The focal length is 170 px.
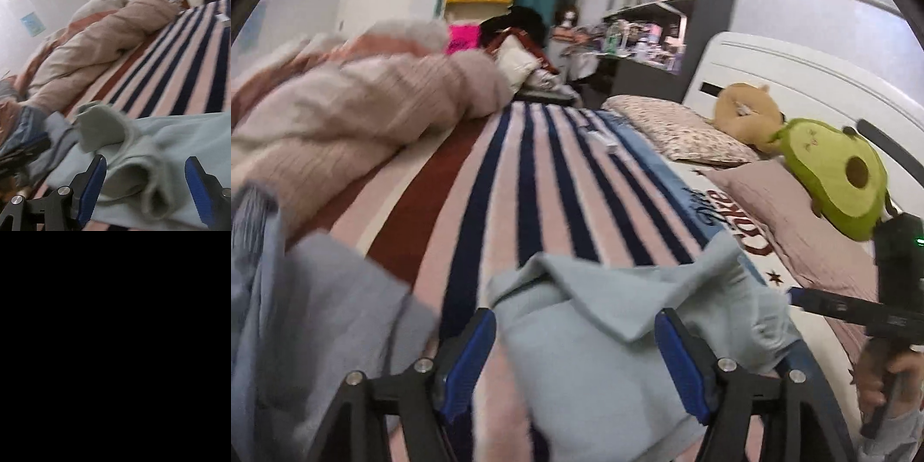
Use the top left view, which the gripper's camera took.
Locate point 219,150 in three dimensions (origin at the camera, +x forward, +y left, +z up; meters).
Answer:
(0.159, -0.116, -0.040)

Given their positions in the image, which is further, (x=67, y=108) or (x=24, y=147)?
(x=67, y=108)

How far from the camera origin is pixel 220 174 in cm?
14.0

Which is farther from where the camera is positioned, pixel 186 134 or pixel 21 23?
pixel 21 23

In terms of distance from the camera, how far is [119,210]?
0.667ft

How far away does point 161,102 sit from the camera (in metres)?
0.330

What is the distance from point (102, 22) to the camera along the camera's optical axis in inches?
24.28

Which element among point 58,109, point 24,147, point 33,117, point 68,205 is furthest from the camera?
point 58,109

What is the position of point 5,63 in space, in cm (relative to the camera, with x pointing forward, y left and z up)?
(193.4, 159.9, 71.3)

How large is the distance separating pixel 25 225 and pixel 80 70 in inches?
25.61

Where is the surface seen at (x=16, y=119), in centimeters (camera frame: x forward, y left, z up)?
(45.7, 31.1, -1.2)

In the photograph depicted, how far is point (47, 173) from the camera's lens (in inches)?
15.28

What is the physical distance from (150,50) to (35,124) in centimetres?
47.8

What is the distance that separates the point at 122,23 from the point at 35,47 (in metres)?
2.178

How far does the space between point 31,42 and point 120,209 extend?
2691mm

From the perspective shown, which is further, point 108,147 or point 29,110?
point 29,110

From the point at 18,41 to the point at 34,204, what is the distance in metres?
2.696

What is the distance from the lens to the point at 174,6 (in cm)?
70.9

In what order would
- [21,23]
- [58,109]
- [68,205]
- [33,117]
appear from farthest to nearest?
[21,23], [58,109], [33,117], [68,205]

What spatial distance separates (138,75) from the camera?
1.603ft

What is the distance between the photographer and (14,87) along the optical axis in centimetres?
68.3

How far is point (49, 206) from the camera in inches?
2.70

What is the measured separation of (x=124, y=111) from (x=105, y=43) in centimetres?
36.4
